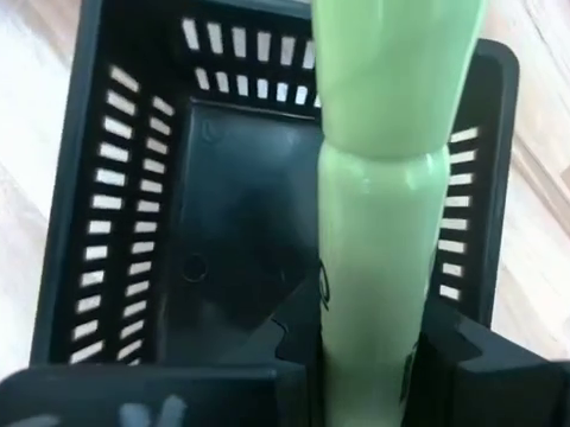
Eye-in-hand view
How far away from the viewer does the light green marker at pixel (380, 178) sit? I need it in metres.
About 0.046 m.

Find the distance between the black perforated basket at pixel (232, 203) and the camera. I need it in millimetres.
Maybe 150 mm.

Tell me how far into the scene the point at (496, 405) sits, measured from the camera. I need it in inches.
Roughly 1.8 in from the viewpoint.

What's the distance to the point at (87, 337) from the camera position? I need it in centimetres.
Roughly 11.1 cm.

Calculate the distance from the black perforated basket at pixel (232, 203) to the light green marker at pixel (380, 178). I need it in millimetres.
109 mm

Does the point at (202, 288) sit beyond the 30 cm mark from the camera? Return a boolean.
False

